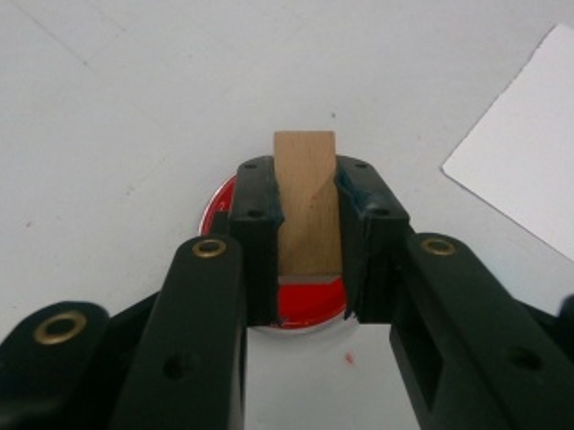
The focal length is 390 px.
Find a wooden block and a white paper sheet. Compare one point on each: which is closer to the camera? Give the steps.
Wooden block: at (304, 147), depth ≈ 10.5 cm
White paper sheet: at (556, 156), depth ≈ 18.1 cm
Compare the depths: 10.5 < 18.1
Closer to the camera: wooden block
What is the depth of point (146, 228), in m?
0.189
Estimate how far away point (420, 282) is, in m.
0.071
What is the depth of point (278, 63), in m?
0.211
